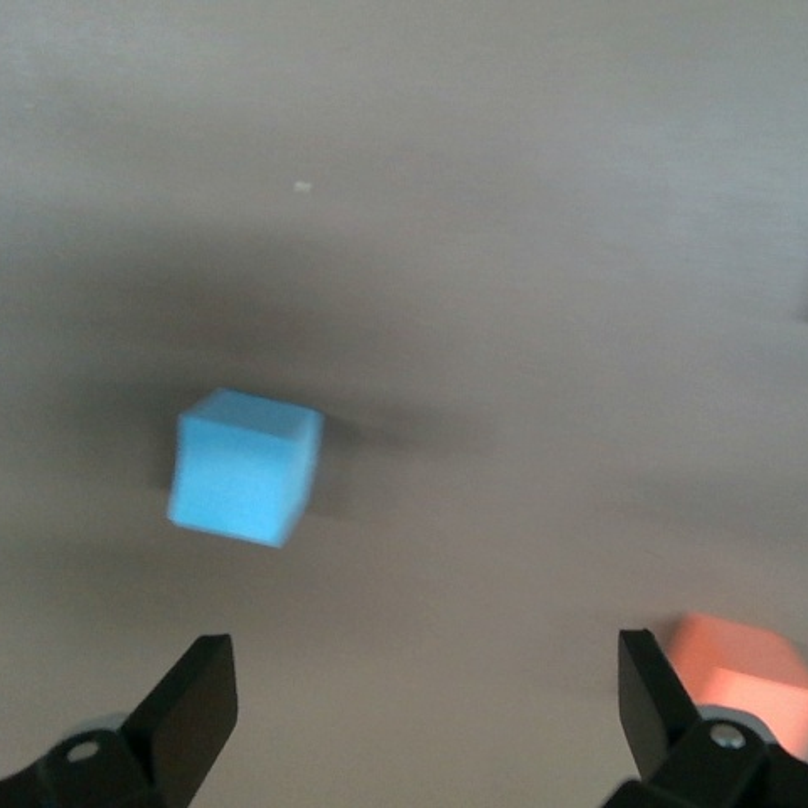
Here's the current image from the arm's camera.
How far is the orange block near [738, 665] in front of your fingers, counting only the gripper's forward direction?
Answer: Approx. 20.8cm
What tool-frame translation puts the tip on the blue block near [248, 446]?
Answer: 10.4cm to the left, 1.8cm up, 18.2cm forward
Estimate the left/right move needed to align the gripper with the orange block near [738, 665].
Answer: 17.2cm to the right
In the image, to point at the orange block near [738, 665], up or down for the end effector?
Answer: Down
